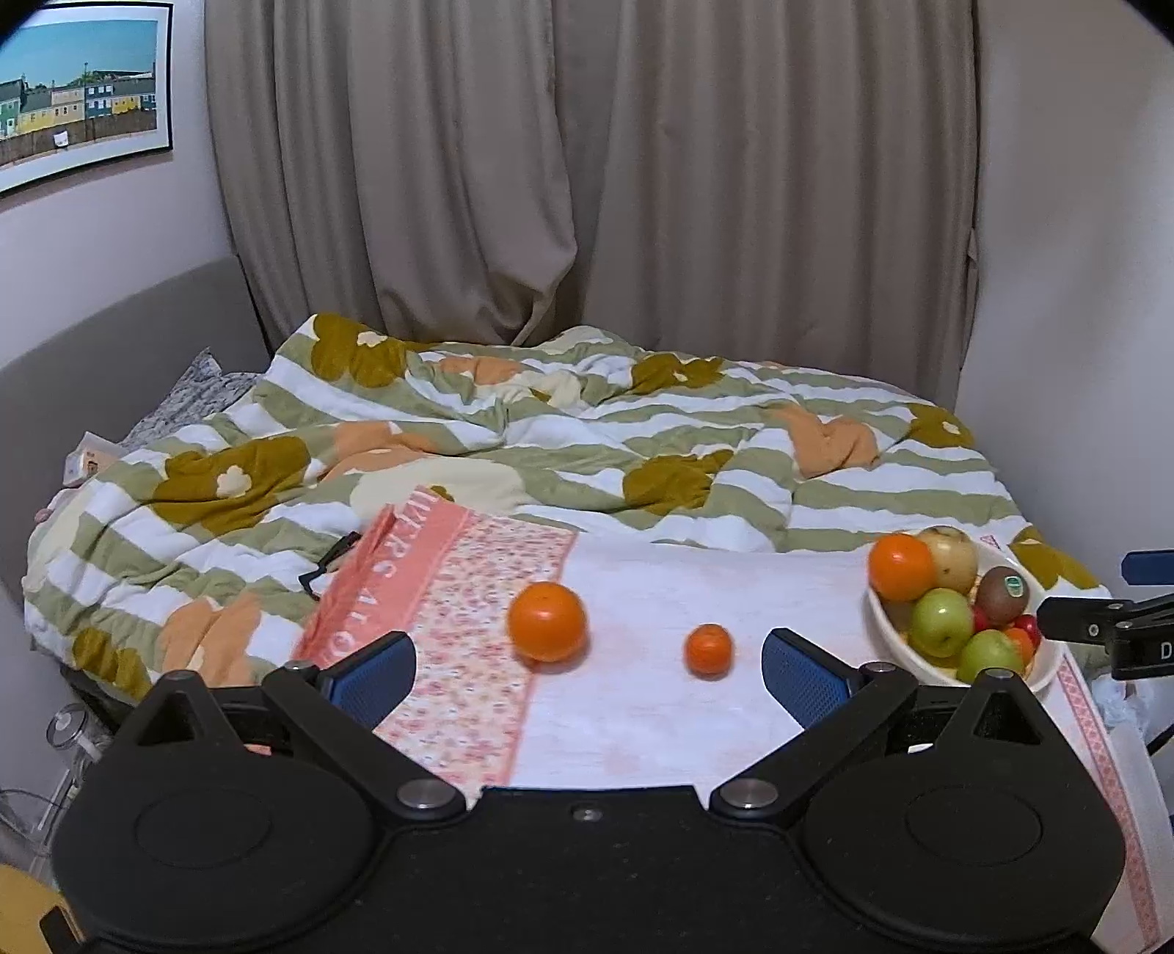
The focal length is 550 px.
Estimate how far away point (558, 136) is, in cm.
108.9
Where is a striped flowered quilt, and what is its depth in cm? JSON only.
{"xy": [587, 439], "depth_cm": 98.5}
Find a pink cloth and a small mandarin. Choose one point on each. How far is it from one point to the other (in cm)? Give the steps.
Pink cloth: at (471, 685), depth ≈ 37.4 cm
Small mandarin: at (708, 649), depth ≈ 36.9 cm
Offset across the image ≈ 17.0 cm
Depth offset = 37.4 − 36.9 = 0.5 cm
Total distance = √(offset across the image² + depth offset²) = √(17.0² + 0.5²) = 17.0 cm
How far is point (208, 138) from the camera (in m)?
1.072
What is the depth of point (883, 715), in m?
0.078
